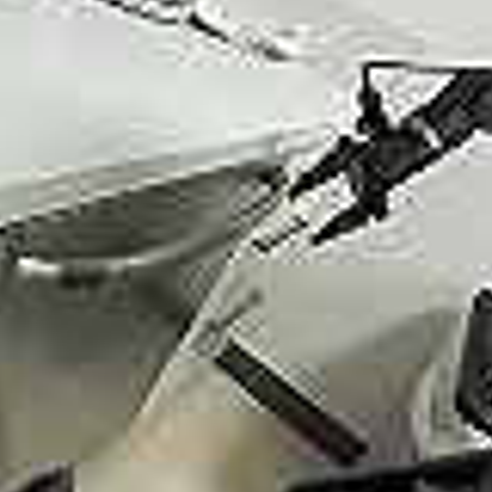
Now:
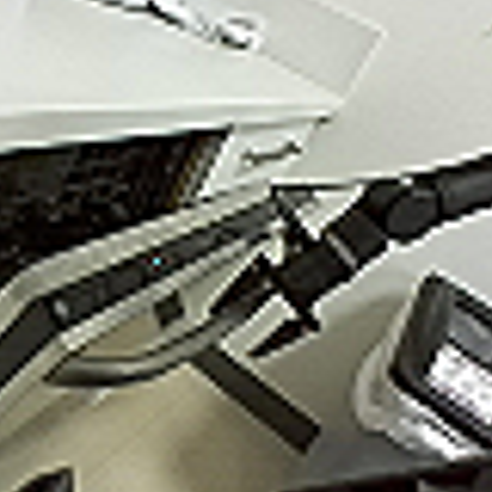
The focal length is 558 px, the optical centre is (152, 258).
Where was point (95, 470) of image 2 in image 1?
[139, 488]
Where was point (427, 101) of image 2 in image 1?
hidden
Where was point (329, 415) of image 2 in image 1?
[378, 435]
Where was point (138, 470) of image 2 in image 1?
[180, 487]
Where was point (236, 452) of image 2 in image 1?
[279, 470]
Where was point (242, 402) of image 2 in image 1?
[286, 420]
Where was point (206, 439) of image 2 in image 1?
[248, 457]
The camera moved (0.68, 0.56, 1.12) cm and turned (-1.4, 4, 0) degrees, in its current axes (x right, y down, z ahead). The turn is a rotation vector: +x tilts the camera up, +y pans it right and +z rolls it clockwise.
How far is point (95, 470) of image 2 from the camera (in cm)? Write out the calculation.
Match in image 1: (139, 488)
Lens distortion: small
Without the rotation = (139, 488) rotated by (1.4, -4, 0) degrees = (100, 473)
Shift in x = 100 - 95 = 5 px, too small to triangulate
Depth ≈ 132.5 cm
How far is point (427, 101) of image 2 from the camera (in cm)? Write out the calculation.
Match in image 1: hidden, so can't triangulate
Depth ≈ 121.8 cm
